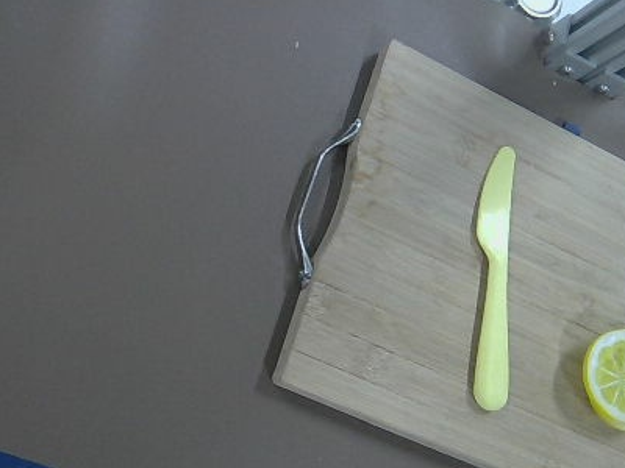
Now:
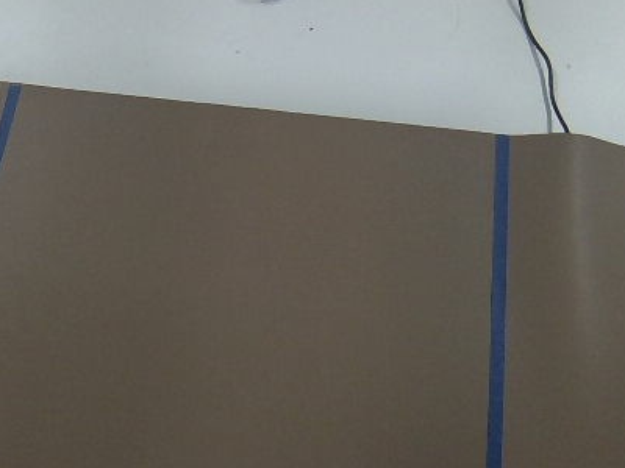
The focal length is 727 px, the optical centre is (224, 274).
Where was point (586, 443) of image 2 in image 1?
[28, 149]
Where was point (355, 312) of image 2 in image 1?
out of view
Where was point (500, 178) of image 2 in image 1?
out of view
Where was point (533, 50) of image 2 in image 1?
out of view
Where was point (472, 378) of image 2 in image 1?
out of view
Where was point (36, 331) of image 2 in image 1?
out of view
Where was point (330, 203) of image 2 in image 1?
out of view
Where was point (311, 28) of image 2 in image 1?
out of view
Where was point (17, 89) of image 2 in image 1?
out of view
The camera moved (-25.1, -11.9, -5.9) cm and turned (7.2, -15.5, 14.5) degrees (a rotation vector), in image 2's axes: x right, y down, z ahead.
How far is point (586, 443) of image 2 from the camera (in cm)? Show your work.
Same point in image 1: (28, 149)
Lens distortion: small
Without the rotation = (28, 149) rotated by (-7.2, 15.5, -14.5) degrees = (216, 270)
Shift in x = 216 − 586 = -370 px
Pixels from centre = 216 − 224 = -8 px
Depth = (focal length × move right − pixels from centre × move ahead) ÷ shift = (727 × (-25.1) − (-8) × (-5.9)) ÷ (-370) = (-18247.7 − 47.2) ÷ (-370) = -18294.9 ÷ (-370) = 49.4 cm
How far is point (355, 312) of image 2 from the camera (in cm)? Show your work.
Same point in image 1: out of view, so can't triangulate
Depth ≈ 53.4 cm
